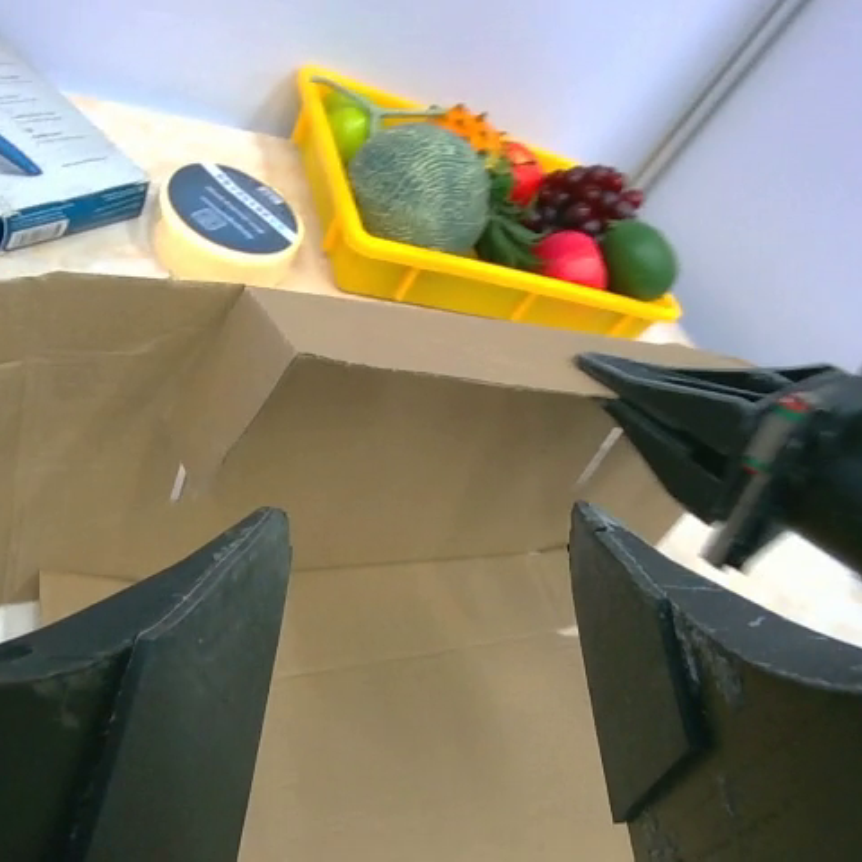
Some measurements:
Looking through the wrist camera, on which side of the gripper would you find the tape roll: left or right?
left
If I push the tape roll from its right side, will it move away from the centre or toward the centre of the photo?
away from the centre
